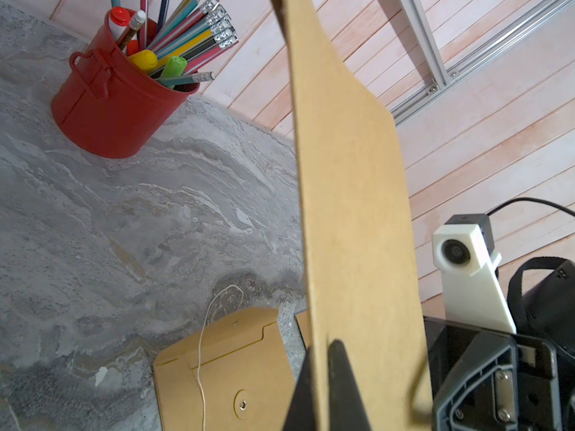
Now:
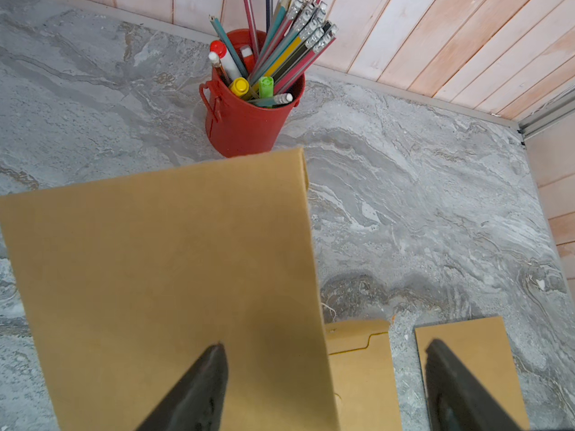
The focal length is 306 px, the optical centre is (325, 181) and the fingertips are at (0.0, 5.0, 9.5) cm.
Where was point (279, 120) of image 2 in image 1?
[172, 106]
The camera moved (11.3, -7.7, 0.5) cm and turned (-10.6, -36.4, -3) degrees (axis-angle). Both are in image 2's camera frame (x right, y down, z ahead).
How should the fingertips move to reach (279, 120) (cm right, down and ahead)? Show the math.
Match in image 1: (172, 106)
Lens distortion: small
With the camera's turn undone = (172, 106) rotated by (10.6, 36.4, 3) degrees = (381, 48)
Parallax in x = 381 − 279 = 102 px
Pixels from centre = 381 − 325 = 56 px
Depth = (focal length × move right − pixels from centre × move ahead) / parallax = (306 × 11.3 − 56 × 0.5) / 102 = (3457.8 − 28) / 102 = 3429.8 / 102 = 33.6 cm
Right of the camera ≈ -5.1 cm
Down from the camera ≈ -6.2 cm
Offset = (right, down, depth) − fingertips = (-5.1, -6.2, 33.6) − (0.0, 5.0, 9.5) = (-5.1, -11.2, 24.1) cm
Between the fingers? no
